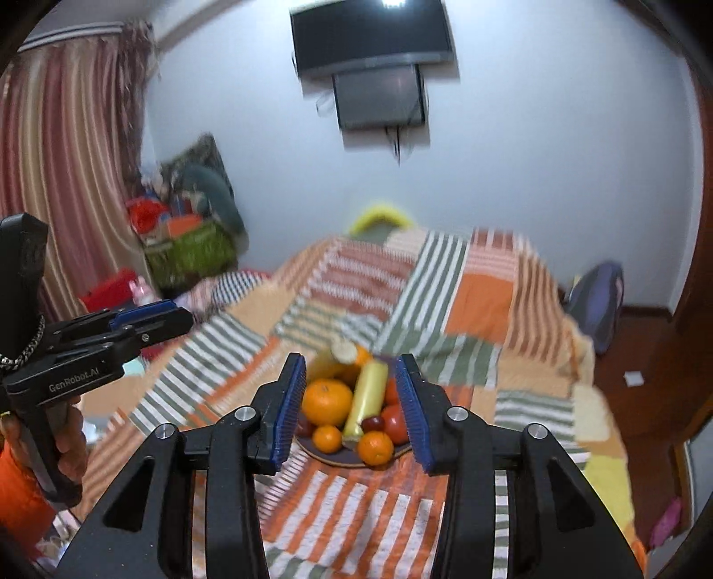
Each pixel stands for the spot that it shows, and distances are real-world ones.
distance from point (147,107) to point (199,367) - 219.8cm
closest between point (473,377) and point (199,367) - Point (473,377)
distance from camera to point (147,107) - 130.2cm
farther object (point (355,267) | point (387,494)) - Point (355,267)
straight-line distance point (365,126) to point (355,267) - 84.9cm
